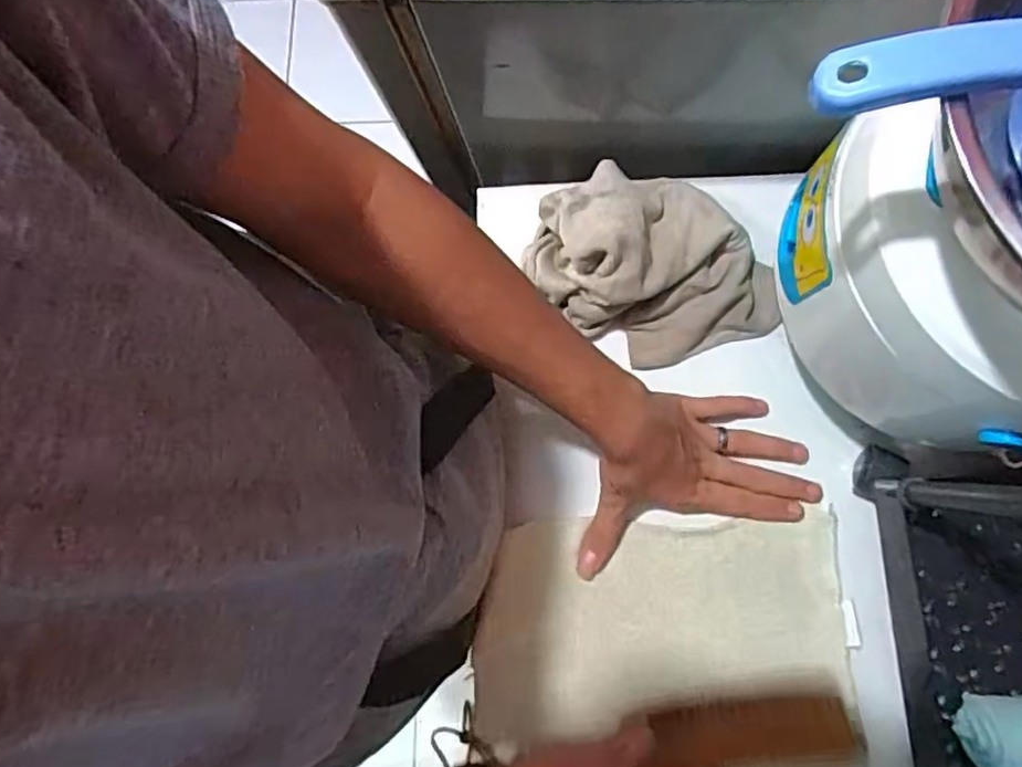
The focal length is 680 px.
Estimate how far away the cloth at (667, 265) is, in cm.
50.7
